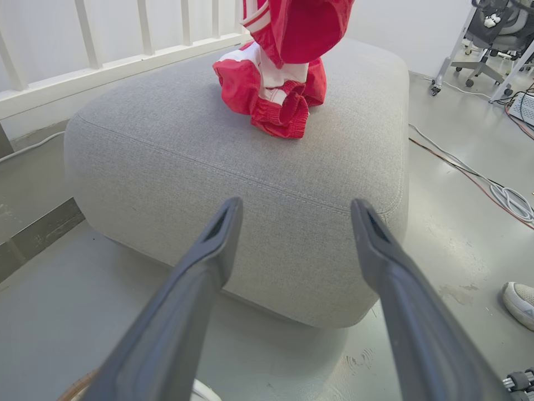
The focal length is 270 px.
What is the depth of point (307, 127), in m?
0.397
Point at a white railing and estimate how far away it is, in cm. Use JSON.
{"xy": [98, 73], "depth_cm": 67.2}
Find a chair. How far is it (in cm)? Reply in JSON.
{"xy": [493, 33], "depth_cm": 194.6}
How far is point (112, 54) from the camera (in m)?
0.848
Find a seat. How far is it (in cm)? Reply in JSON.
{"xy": [209, 162], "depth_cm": 34.5}
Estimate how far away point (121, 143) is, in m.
0.365
